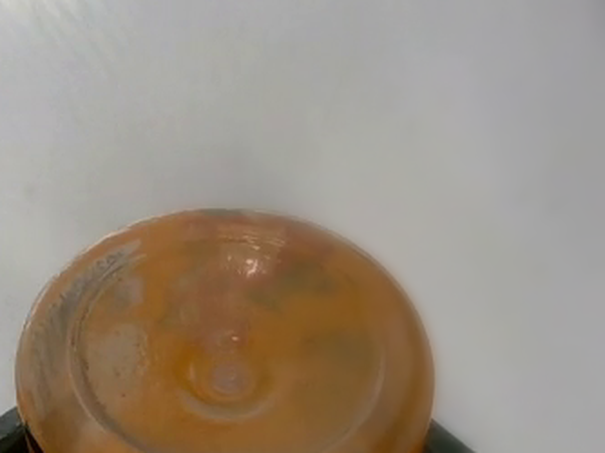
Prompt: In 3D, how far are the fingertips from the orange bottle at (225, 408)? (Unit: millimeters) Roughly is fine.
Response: approx. 46 millimeters

